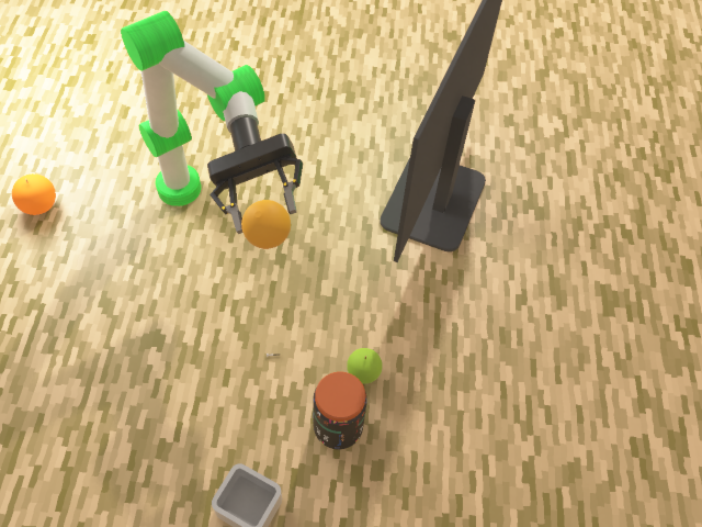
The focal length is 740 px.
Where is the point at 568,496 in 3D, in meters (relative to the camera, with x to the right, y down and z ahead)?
(0.357, 0.383, 1.227)

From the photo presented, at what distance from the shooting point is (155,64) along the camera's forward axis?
1150 millimetres

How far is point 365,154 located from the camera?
63.30 inches

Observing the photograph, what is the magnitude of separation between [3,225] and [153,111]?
444 millimetres

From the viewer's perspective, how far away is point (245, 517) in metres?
1.182

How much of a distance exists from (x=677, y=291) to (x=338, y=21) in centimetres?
100.9

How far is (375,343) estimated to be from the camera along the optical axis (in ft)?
4.473

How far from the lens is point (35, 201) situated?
143.5cm

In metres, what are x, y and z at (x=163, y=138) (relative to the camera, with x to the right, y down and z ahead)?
(-0.347, -0.231, 1.357)

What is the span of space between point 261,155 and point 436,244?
0.474 meters

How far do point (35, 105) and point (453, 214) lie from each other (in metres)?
0.969

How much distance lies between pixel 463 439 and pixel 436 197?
485 mm

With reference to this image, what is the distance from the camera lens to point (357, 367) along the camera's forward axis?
127.9cm

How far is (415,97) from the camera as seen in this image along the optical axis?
67.16 inches

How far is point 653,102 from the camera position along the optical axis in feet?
5.652

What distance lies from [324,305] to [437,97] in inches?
19.25

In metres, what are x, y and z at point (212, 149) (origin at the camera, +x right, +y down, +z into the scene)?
(-0.303, -0.248, 1.599)

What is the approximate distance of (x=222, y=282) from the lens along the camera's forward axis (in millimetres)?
1419
